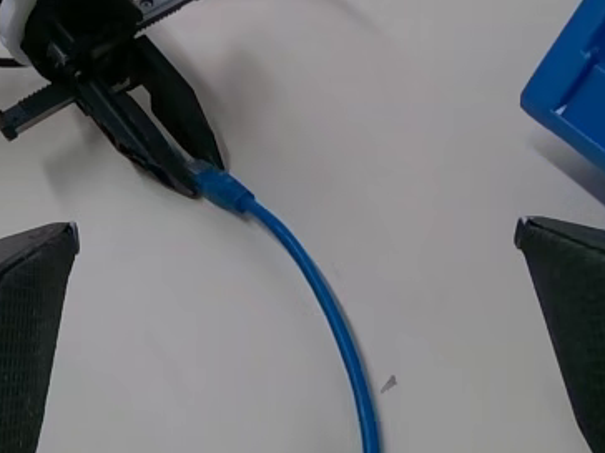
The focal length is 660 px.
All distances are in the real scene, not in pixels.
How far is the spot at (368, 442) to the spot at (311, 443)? 18 millimeters.
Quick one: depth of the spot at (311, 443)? 210 millimeters.
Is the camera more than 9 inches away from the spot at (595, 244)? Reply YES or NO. NO.
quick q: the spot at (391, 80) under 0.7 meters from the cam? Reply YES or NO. YES.
